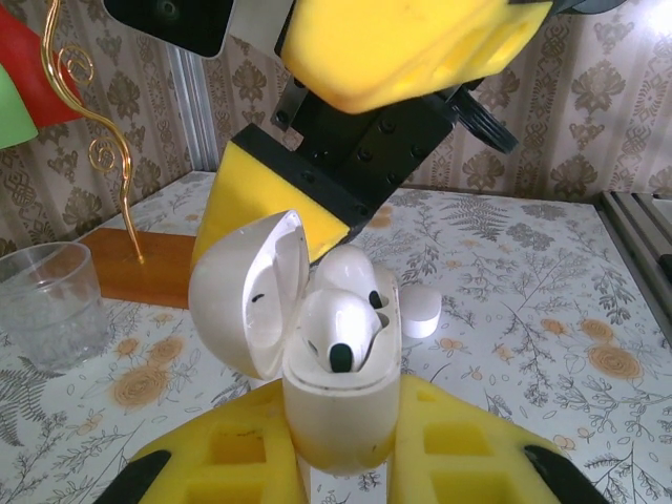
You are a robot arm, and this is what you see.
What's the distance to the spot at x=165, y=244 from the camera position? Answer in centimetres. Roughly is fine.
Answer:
The range from the camera to the spot at x=165, y=244 is 51 cm.
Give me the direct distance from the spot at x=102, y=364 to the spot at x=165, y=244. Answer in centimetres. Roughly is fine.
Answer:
A string stretched from the spot at x=102, y=364 to the spot at x=165, y=244 would measure 19 cm.
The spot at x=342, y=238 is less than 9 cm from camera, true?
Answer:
no
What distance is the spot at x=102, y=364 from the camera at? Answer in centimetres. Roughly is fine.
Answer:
From the viewpoint of this photo, the spot at x=102, y=364 is 36 cm away.
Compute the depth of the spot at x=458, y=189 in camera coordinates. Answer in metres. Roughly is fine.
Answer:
The spot at x=458, y=189 sits 0.73 m from the camera.
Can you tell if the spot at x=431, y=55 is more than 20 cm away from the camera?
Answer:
no
